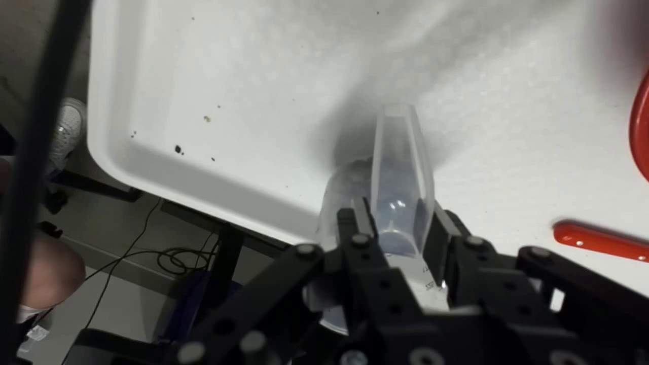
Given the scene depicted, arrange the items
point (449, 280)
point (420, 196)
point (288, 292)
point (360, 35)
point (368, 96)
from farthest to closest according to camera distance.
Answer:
point (368, 96) > point (360, 35) > point (420, 196) > point (449, 280) > point (288, 292)

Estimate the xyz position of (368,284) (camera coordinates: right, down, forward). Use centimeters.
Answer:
(1.2, 2.7, 9.7)

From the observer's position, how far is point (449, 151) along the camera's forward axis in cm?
23.6

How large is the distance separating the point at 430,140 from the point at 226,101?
12.7 cm

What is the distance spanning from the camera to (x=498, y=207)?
0.268 m

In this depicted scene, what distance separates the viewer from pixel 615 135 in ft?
0.709

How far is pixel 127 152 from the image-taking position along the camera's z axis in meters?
0.250

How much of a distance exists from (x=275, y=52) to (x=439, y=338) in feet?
0.545

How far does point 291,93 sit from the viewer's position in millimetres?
215

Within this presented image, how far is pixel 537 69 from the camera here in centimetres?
19.2

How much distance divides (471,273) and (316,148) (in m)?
0.148

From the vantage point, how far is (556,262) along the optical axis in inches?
4.56

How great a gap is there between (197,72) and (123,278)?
5.703 feet

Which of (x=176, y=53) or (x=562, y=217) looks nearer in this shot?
(x=176, y=53)

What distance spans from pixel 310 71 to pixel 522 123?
0.127 metres

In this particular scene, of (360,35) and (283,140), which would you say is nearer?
(360,35)

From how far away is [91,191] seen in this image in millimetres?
1273

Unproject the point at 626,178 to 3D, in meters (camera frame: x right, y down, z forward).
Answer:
(0.194, -0.002, 0.238)

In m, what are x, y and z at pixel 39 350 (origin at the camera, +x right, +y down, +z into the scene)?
(-1.110, 0.653, 1.447)

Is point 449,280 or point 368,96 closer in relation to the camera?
point 449,280

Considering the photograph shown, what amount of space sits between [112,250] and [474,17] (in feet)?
5.828

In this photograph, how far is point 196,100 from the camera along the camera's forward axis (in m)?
0.224

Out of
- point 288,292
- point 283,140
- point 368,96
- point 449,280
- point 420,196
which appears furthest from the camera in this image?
point 283,140
